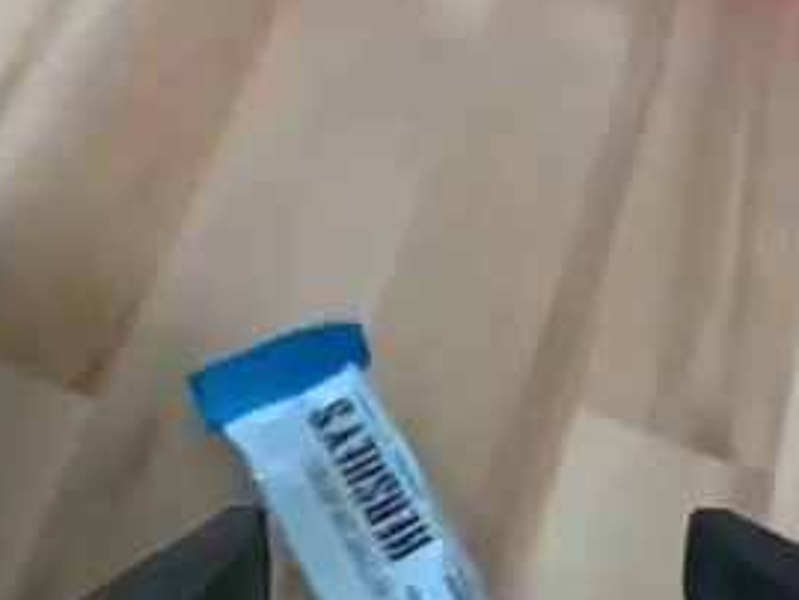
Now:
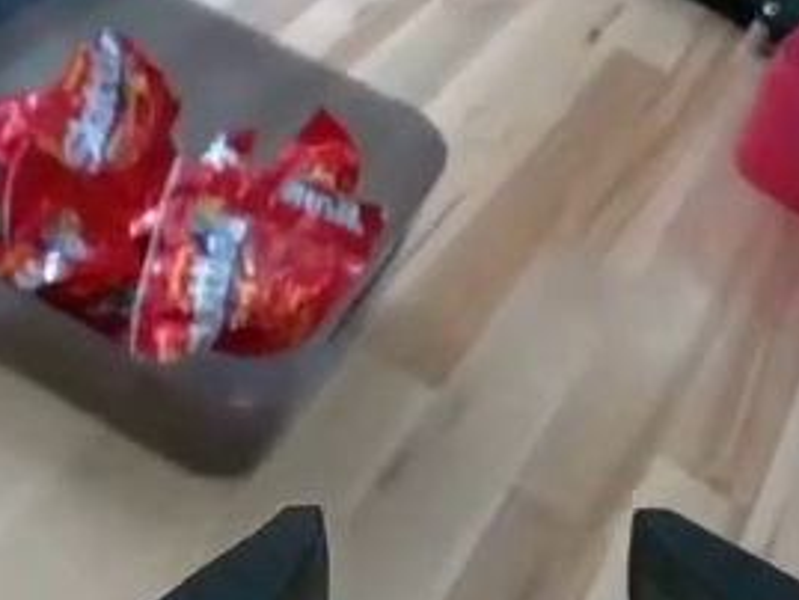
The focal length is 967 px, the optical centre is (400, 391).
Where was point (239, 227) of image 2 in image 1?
out of view
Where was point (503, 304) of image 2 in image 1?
[223, 144]
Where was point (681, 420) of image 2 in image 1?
[613, 308]
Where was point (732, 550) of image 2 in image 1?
on the gripper
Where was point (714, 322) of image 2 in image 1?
[648, 73]
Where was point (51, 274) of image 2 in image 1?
out of view
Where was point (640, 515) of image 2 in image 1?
on the gripper
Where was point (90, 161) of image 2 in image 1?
out of view
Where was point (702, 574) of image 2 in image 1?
on the gripper
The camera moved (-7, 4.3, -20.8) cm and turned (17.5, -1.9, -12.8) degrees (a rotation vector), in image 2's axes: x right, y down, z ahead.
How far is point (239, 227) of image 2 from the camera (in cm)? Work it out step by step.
In image 1: out of view, so can't triangulate
Depth by eye: about 32.4 cm
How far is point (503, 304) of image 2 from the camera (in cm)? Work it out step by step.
In image 1: (223, 144)
Lens distortion: small
Without the rotation = (223, 144) rotated by (-17.5, 1.9, 12.8) degrees = (286, 415)
Parallax in x = 286 - 503 = -217 px
Pixels from centre = 286 - 400 = -114 px
Depth = (focal length * move right - pixels from centre * move ahead) / parallax = (967 * (-7) - (-114) * (-20.8)) / (-217) = (-6769 - 2371.2) / (-217) = -9140.2 / (-217) = 42.1 cm
